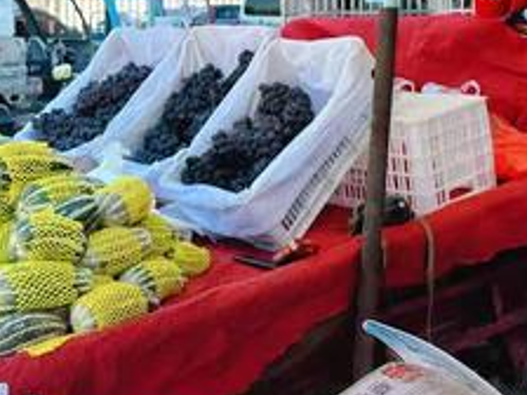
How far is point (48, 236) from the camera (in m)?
2.35
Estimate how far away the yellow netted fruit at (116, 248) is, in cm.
236.3
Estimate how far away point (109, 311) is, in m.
2.15
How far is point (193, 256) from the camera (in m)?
2.52
